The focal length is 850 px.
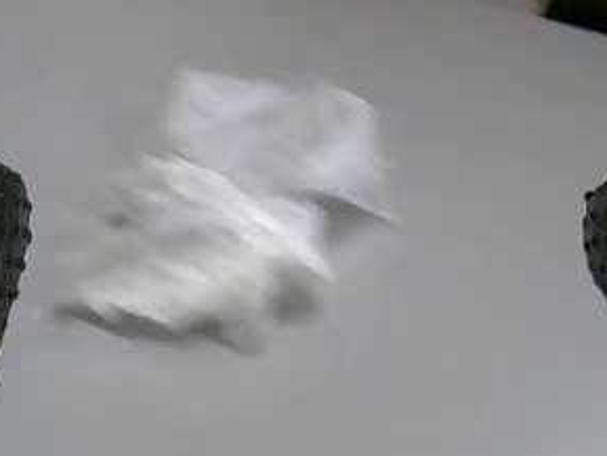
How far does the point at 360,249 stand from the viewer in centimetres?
33.2

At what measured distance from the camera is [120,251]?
29.0 cm

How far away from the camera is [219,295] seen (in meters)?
0.286

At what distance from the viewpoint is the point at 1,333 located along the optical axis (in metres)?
0.092

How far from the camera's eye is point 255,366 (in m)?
0.266

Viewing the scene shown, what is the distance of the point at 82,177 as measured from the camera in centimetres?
32.1

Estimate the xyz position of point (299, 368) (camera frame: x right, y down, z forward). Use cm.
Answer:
(-0.2, 4.3, 27.1)

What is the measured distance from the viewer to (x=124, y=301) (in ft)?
0.888

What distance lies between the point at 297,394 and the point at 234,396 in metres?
0.020

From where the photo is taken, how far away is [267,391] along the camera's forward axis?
0.259 m

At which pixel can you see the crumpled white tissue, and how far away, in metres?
[225,200], 0.311 metres

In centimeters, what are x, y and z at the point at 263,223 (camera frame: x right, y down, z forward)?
(-1.5, -0.2, 32.3)
